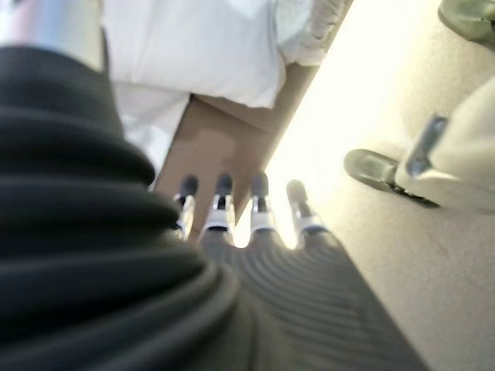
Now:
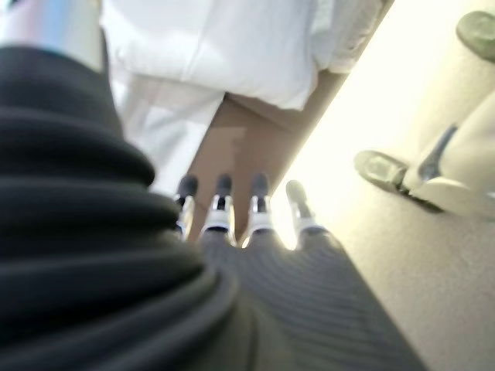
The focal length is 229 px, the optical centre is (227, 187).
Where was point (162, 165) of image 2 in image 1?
hidden
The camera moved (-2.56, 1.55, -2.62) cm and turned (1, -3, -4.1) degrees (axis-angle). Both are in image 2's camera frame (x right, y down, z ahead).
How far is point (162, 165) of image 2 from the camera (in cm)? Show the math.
Same point in image 1: hidden, so can't triangulate
Depth ≈ 44.1 cm
